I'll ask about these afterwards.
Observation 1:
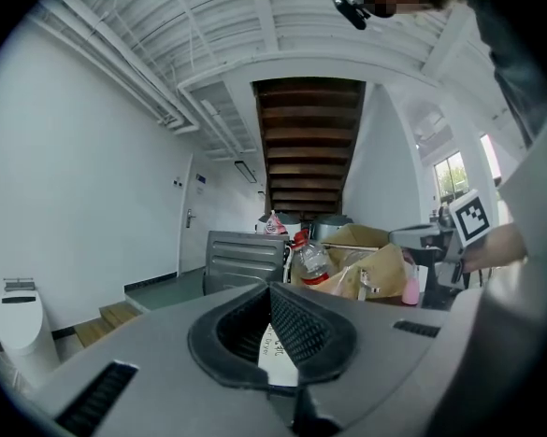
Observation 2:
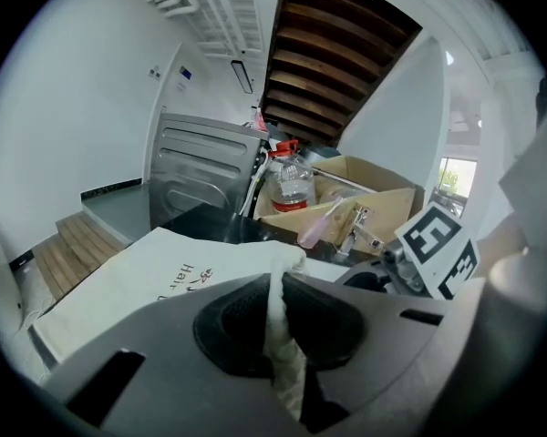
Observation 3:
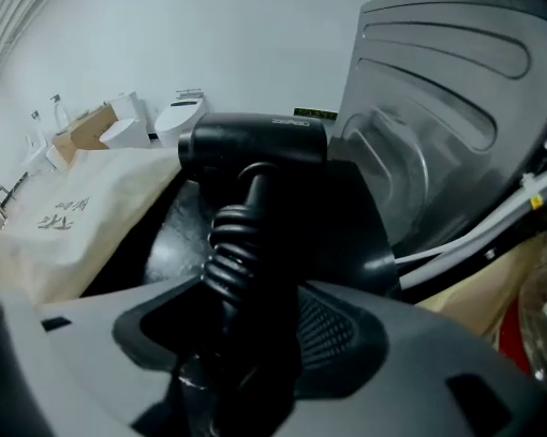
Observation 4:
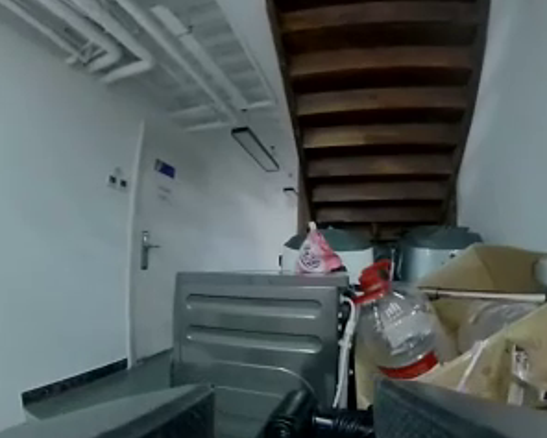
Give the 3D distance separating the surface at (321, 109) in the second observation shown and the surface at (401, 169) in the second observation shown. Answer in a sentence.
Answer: That's roughly 1.36 meters.
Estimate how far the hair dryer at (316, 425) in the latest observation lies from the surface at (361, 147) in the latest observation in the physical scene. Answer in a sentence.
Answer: It's about 1.94 meters.
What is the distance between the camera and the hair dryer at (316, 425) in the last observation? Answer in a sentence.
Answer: It's about 0.39 meters away.
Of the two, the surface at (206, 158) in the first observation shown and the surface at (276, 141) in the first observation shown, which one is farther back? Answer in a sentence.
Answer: The surface at (206, 158) in the first observation shown lies farther out.
